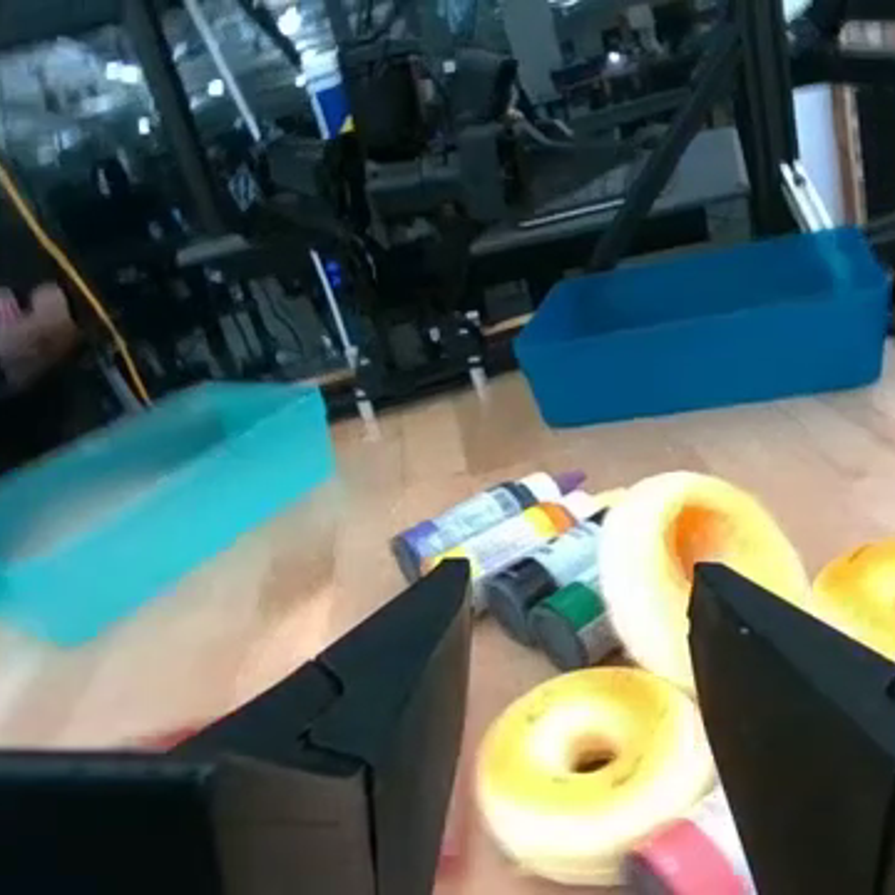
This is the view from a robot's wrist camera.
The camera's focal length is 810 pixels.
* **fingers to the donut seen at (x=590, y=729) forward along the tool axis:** 0.146 metres
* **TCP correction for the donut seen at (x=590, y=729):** right: 0.022 metres, down: 0.139 metres
